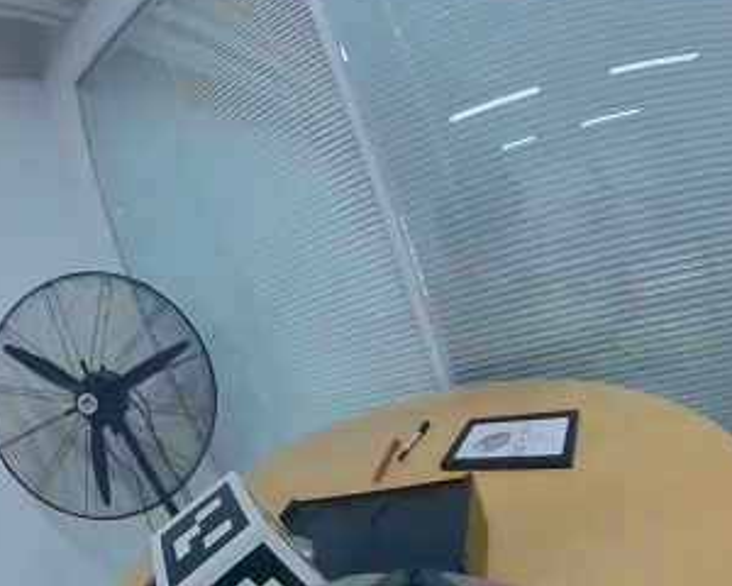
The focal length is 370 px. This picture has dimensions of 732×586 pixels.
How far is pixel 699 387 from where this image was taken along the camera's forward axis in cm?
69.0

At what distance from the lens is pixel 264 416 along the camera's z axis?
1.23 m

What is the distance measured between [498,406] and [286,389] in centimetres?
73.2

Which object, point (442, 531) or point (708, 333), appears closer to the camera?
point (442, 531)

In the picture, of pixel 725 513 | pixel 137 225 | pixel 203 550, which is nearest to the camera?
pixel 203 550

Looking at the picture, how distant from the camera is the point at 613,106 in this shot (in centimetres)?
71.8

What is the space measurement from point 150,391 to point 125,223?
677 millimetres

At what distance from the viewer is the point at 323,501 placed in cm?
41.5

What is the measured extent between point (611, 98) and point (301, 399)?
3.854ft

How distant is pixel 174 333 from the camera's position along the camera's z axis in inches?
43.42

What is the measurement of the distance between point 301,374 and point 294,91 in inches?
32.25

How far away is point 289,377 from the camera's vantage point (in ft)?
3.80

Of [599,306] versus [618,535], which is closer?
[618,535]

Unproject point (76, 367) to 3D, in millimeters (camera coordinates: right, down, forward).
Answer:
(-902, 180, 1002)

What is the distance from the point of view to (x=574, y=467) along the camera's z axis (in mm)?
394

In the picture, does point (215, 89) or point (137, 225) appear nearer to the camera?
point (215, 89)

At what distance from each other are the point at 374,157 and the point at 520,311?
53.2 cm

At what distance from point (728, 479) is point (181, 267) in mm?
1481

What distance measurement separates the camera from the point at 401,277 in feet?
3.18

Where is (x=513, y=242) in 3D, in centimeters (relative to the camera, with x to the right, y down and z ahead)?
(34.7, -13.0, 85.5)

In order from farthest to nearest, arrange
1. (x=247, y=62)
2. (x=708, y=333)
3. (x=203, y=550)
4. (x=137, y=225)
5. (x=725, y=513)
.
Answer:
(x=137, y=225) > (x=247, y=62) > (x=708, y=333) > (x=725, y=513) > (x=203, y=550)

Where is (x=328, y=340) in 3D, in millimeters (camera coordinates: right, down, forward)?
(-112, 136, 1080)

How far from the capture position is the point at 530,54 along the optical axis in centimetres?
77.7
